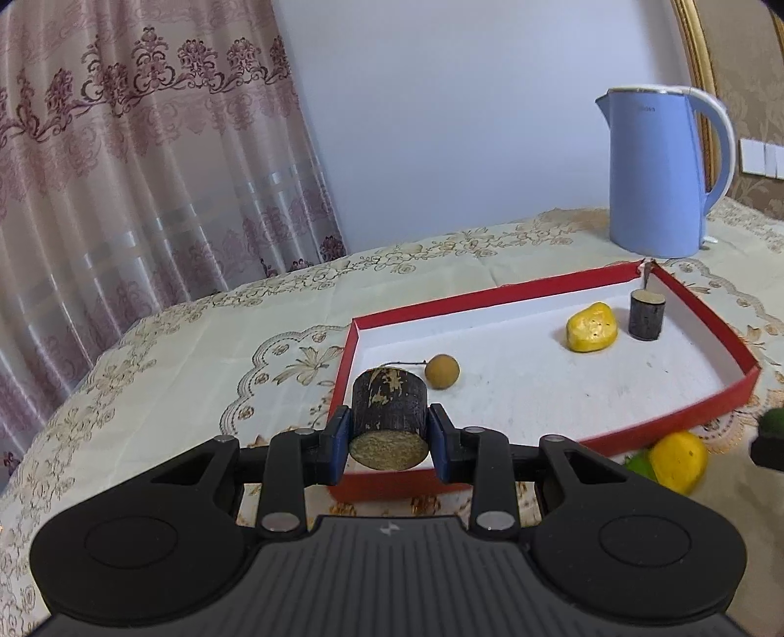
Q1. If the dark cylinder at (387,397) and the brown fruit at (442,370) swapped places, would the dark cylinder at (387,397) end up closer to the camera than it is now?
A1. No.

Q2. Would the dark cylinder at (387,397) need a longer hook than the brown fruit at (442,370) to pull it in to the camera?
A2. No.

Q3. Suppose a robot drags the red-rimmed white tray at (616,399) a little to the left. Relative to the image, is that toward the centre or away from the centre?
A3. Toward the centre.

